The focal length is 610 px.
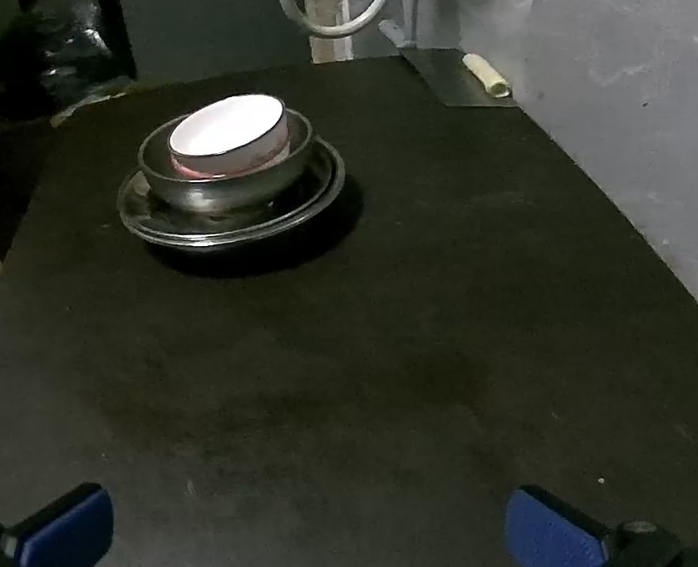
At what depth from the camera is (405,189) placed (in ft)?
1.54

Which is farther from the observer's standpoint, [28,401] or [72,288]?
[72,288]

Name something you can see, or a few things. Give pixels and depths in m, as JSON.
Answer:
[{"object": "counter", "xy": [385, 363], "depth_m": 0.331}]

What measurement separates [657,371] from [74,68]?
1805 millimetres

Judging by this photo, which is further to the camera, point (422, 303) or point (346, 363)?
point (422, 303)

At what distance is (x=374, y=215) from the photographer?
44.3 cm

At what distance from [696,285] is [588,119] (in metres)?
0.17

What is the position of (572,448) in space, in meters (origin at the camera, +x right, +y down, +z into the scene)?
(0.109, 0.077, 0.278)

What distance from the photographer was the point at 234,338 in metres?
0.35

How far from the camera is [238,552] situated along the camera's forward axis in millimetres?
247

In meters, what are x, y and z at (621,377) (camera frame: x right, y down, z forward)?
(0.149, 0.048, 0.311)

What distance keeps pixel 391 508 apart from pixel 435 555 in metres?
0.03

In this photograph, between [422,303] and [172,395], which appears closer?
[172,395]

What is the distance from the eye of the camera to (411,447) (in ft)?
0.94

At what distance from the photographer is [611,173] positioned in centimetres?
44.9

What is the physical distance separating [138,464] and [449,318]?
190 millimetres

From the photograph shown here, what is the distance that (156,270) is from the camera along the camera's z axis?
1.351ft

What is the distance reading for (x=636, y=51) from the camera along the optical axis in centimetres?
38.2
